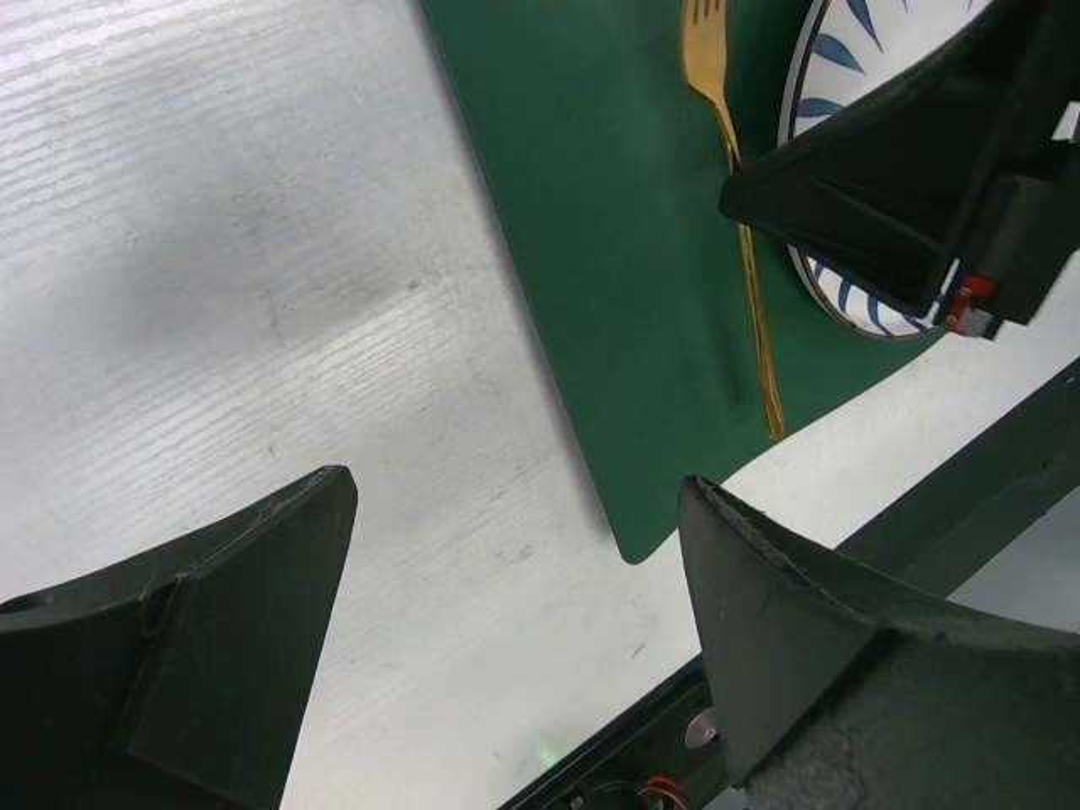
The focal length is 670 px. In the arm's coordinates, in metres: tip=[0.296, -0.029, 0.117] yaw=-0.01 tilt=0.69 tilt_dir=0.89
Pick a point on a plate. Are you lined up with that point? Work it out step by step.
Plate: at (856, 43)
Where the gripper would land if lowered vertically: (394, 366)
Error right in the picture ~ 0.198 m
Error up in the picture ~ 0.116 m
Picture right, in the arm's axes = (cos(yaw), sin(yaw)) = (cos(-0.01), sin(-0.01)) = (1.000, -0.010)
Picture up, in the arm's axes = (-sin(yaw), cos(yaw)) = (0.010, 1.000)
Move = error right * picture right + error up * picture up = 0.198 * (1.000, -0.010) + 0.116 * (0.010, 1.000) = (0.199, 0.114) m
Target = tip + move = (0.296, -0.029) + (0.199, 0.114) = (0.495, 0.085) m
Distance to move = sqrt(0.199**2 + 0.114**2) = 0.229 m
Lined up (within 0.02 m)? 0.229 >= 0.02, so no
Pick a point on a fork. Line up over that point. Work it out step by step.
Fork: at (706, 49)
Where the gripper would land if lowered vertically: (394, 366)
Error right in the picture ~ 0.100 m
Error up in the picture ~ 0.103 m
Picture right, in the arm's axes = (cos(yaw), sin(yaw)) = (cos(-0.01), sin(-0.01)) = (1.000, -0.010)
Picture up, in the arm's axes = (-sin(yaw), cos(yaw)) = (0.010, 1.000)
Move = error right * picture right + error up * picture up = 0.100 * (1.000, -0.010) + 0.103 * (0.010, 1.000) = (0.101, 0.102) m
Target = tip + move = (0.296, -0.029) + (0.101, 0.102) = (0.397, 0.073) m
Distance to move = sqrt(0.101**2 + 0.102**2) = 0.144 m
Lined up to begin with (within 0.02 m)? 0.144 >= 0.02, so no
